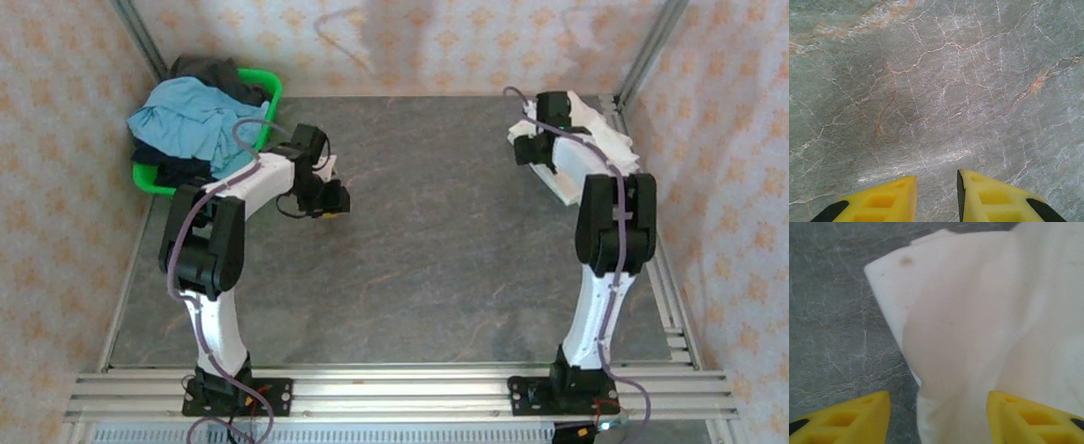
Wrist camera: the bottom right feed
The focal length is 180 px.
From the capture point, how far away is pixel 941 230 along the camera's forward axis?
0.585 feet

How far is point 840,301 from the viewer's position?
0.493 feet

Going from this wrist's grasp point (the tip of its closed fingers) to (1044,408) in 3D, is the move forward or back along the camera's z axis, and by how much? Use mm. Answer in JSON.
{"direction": "back", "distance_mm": 22}

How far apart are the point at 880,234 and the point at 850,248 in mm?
30

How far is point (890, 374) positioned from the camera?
14.8 cm

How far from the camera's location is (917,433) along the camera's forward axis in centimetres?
14.4

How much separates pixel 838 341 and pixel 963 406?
110 millimetres

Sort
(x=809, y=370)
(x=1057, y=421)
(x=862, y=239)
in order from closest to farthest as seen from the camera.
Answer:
1. (x=1057, y=421)
2. (x=809, y=370)
3. (x=862, y=239)

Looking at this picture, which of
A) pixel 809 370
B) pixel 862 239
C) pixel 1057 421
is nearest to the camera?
pixel 1057 421

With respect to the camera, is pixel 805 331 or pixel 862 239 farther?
pixel 862 239

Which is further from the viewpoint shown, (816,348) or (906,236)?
(906,236)

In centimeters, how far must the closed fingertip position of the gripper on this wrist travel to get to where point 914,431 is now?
7.1

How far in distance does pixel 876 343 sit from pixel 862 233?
10.2cm

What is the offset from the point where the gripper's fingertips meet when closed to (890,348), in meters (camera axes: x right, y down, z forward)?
(-0.040, -0.021, 0.058)

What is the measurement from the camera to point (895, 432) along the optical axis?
0.466ft

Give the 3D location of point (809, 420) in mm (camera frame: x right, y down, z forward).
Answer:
(-46, 32, 64)

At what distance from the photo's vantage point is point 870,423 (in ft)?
0.228

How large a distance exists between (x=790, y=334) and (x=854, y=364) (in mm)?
54

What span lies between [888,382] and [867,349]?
1.27 inches

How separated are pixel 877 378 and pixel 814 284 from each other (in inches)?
3.70

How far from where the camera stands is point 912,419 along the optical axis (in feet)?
0.478

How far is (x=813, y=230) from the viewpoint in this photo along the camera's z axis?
0.156 metres

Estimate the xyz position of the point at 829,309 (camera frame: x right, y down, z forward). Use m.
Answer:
(-0.090, -0.018, 0.148)

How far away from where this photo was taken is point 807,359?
13.9 cm

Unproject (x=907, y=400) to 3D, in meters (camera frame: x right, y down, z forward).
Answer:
(-0.025, 0.056, 0.147)

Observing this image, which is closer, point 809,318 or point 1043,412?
point 1043,412

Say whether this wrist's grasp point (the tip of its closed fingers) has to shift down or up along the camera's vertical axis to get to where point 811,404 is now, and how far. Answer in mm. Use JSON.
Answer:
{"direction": "down", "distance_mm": 19}
